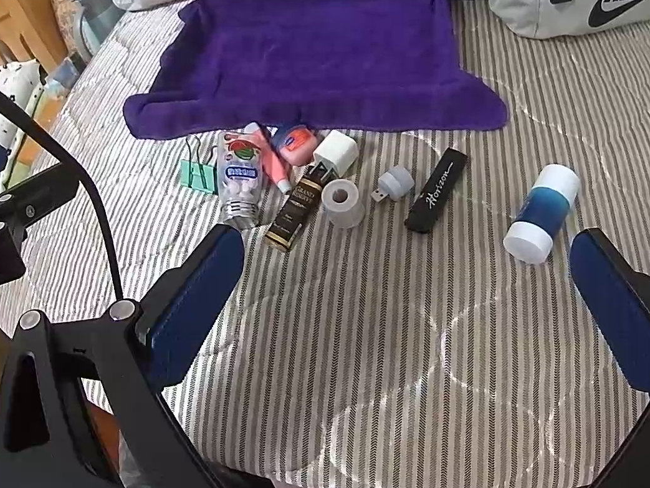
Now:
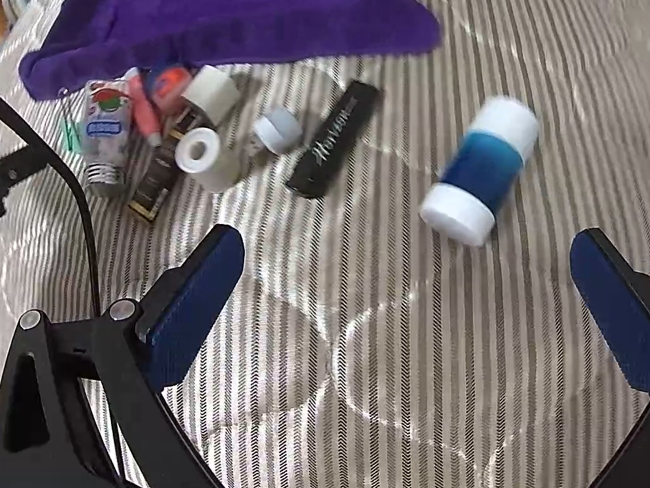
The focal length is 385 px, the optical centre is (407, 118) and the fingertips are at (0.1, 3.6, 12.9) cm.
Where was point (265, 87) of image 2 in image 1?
[377, 150]
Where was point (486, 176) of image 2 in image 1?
[548, 216]
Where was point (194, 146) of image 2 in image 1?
[336, 193]
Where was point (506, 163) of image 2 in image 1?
[560, 207]
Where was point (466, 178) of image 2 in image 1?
[535, 217]
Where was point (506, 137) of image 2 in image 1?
[559, 190]
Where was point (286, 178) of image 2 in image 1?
[404, 218]
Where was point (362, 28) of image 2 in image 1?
[454, 110]
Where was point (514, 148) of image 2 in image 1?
[565, 197]
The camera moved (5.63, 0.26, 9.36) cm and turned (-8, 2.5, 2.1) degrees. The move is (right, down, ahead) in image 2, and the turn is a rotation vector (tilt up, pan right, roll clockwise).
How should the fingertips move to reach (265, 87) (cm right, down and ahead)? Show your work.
Same point in image 1: (377, 150)
Lens distortion: too large to triangulate
Depth by eye ~ 25.2 cm
Right of the camera ~ -9.8 cm
Down from the camera ~ -2.2 cm
Offset = (right, down, depth) - fingertips = (-9.8, -2.2, 25.2) - (0.1, 3.6, 12.9) = (-9.9, -5.8, 12.3) cm
Would closing now pinch that exact spot? no
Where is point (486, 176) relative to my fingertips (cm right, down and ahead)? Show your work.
Same point in image 1: (548, 216)
Lens distortion: too large to triangulate
Depth by eye ~ 18.2 cm
Right of the camera = (x - centre x) * depth / focal length = (486 - 407) * 18.2 / 385 = 3.7 cm
Down from the camera = (y - centre y) * depth / focal length = (176 - 118) * 18.2 / 385 = 2.7 cm
Offset = (right, down, depth) - fingertips = (3.7, 2.7, 18.2) - (0.1, 3.6, 12.9) = (3.6, -0.9, 5.3) cm
Would closing now pinch that exact spot? no
